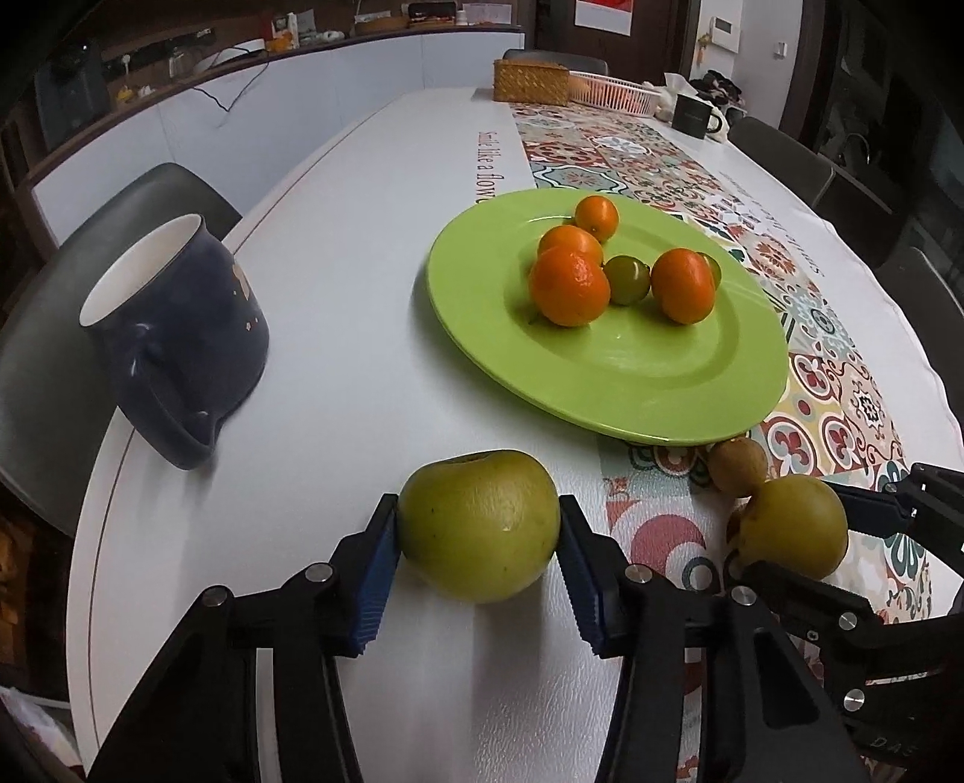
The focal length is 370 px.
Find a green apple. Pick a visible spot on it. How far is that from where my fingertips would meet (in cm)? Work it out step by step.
Where the fingertips would meet: pixel (477, 506), depth ≈ 13.1 cm
Green apple: pixel (476, 517), depth ≈ 8.9 cm
Ahead = object depth - fingertip depth = 8.9 - 13.1 = -4.2 cm
Right of the fingertips ≈ 0.0 cm
Down from the fingertips ≈ -0.8 cm
Total distance = √(ahead² + right² + down²) = √((-4.2)² + 0.0² + (-0.8)²) = 4.3 cm
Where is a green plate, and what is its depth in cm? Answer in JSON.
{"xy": [637, 376], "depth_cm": 16.2}
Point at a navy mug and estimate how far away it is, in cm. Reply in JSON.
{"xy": [175, 319], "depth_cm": 10.7}
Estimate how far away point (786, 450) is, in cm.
14.6
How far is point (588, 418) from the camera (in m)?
0.133
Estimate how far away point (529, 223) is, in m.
0.227
